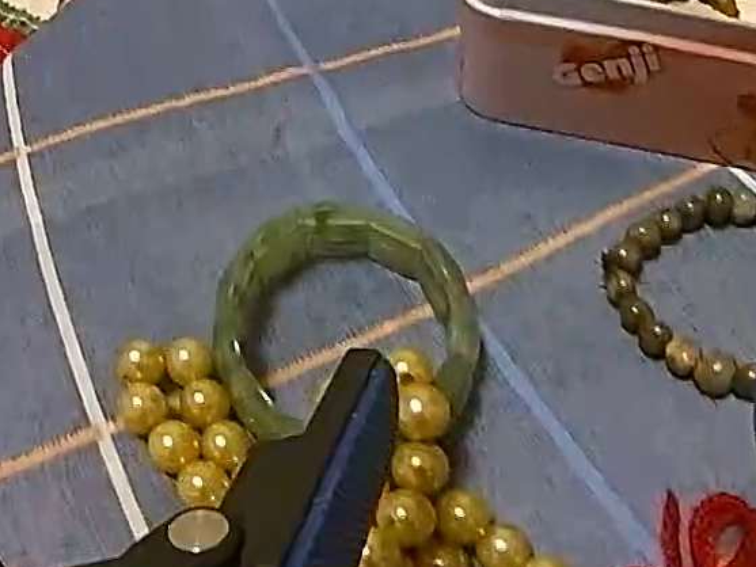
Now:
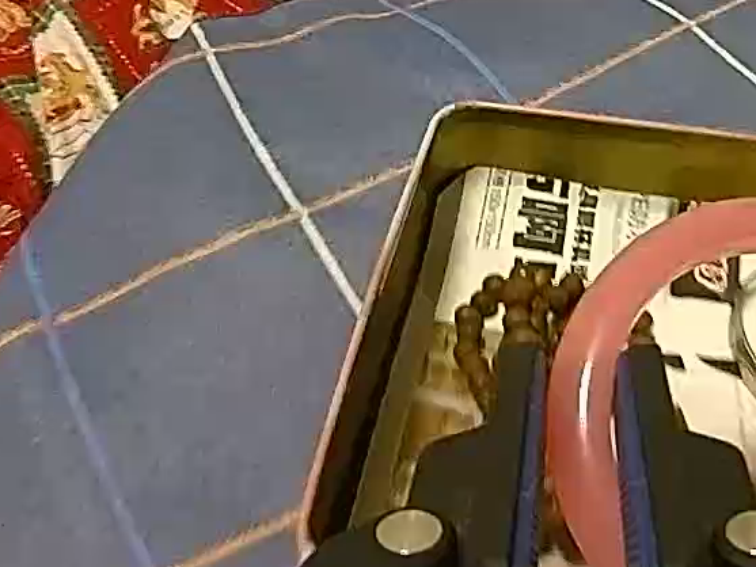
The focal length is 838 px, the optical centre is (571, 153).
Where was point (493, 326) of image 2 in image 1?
out of view
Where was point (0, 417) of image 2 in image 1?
out of view
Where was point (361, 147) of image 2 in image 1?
out of view
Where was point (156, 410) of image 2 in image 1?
out of view
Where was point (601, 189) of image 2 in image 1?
out of view
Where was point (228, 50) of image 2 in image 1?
out of view
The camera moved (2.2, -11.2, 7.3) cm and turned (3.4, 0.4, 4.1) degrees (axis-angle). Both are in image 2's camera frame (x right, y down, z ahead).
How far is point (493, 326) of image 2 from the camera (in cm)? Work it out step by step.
Same point in image 1: out of view, so can't triangulate
Depth by eye ~ 24.3 cm
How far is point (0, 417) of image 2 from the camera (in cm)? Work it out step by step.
Same point in image 1: out of view, so can't triangulate
Depth by eye ~ 19.0 cm
